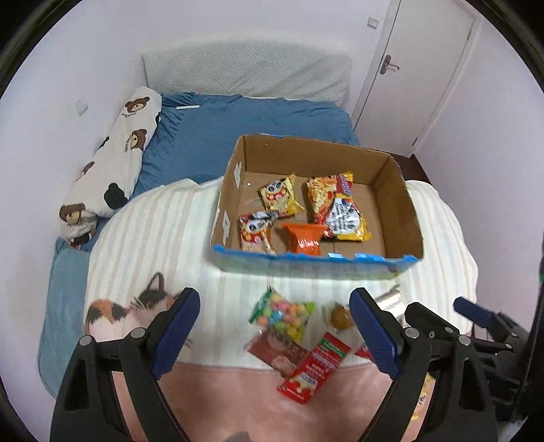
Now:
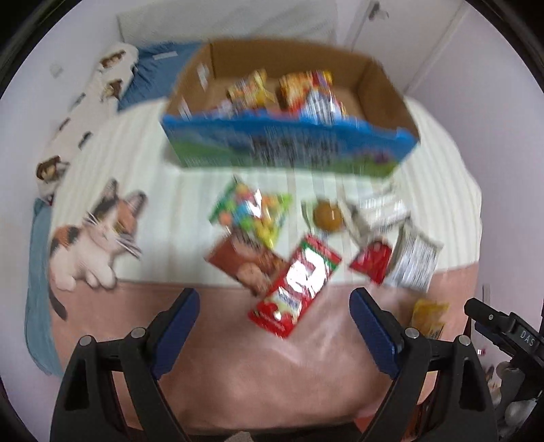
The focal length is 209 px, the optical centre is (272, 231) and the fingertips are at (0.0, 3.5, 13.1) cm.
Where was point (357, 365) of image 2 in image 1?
[357, 421]
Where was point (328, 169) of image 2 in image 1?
[346, 278]
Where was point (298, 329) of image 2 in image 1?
[313, 398]
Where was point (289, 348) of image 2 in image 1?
[305, 411]
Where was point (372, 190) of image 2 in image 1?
[380, 289]
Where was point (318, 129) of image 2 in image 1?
[341, 262]
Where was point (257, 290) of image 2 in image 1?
[285, 373]
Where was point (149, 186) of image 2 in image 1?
[194, 286]
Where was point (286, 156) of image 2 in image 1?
[312, 273]
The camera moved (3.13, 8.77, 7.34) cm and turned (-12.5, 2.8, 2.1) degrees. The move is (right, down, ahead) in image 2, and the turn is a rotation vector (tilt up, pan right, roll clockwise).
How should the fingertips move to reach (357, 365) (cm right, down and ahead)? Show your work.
Match in image 1: (357, 421)
Lens distortion: too large to triangulate
Depth: about 22.4 cm
Right of the camera: about 11.5 cm
Down from the camera: about 18.2 cm
Offset = (right, down, depth) - fingertips = (11.5, 18.2, 22.4) - (0.0, 3.5, 13.1) = (11.5, 14.7, 9.3) cm
Between the fingers? no
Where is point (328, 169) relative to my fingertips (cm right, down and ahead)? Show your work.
Match in image 1: (346, 278)
Lens distortion: too large to triangulate
Depth: about 27.5 cm
Right of the camera: about 7.8 cm
Down from the camera: about -8.7 cm
Offset = (right, down, depth) - fingertips = (7.8, -8.7, 27.5) - (0.0, 3.5, 13.1) = (7.8, -12.2, 14.4) cm
Between the fingers? no
